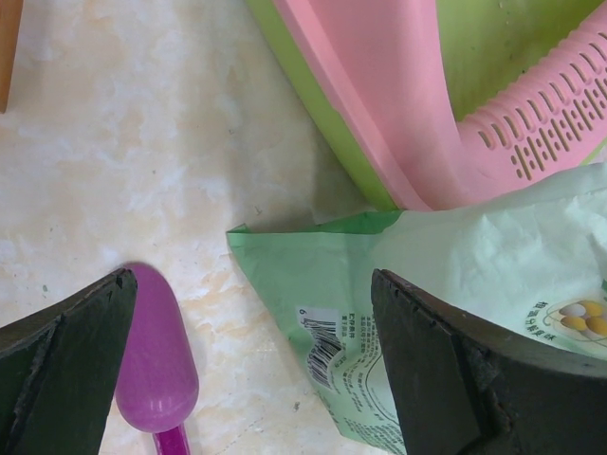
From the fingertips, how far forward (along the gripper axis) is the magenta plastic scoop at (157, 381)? 0.6 inches forward.
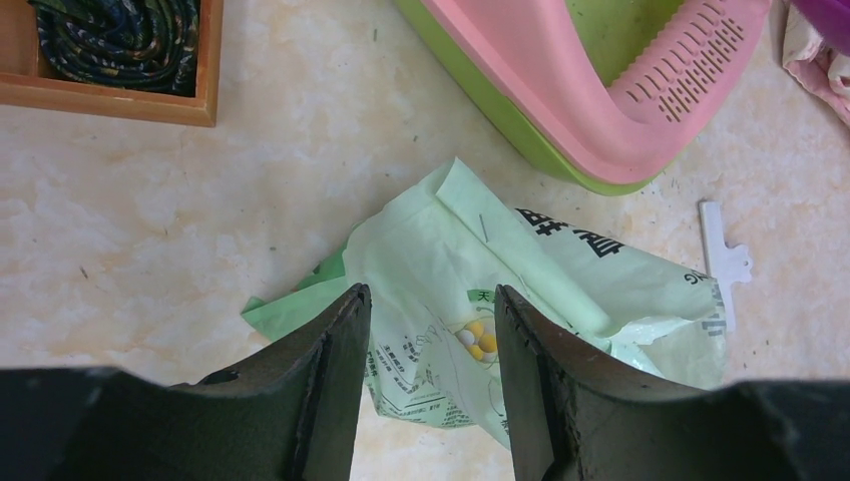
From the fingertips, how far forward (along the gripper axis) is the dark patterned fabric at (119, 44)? 6.4 inches forward.
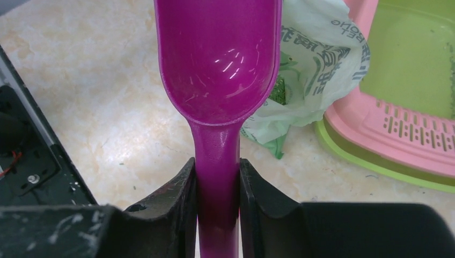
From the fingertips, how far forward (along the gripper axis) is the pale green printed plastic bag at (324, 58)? 6.1 inches forward.
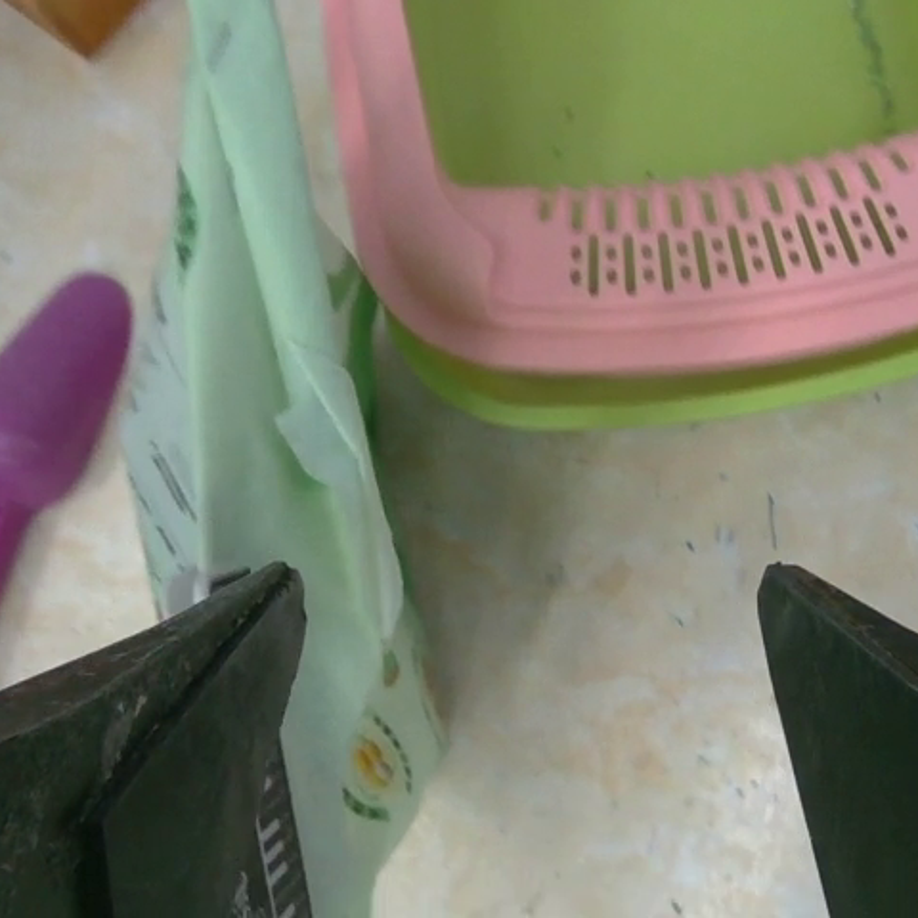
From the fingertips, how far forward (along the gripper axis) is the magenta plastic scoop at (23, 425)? 6.8 inches forward.
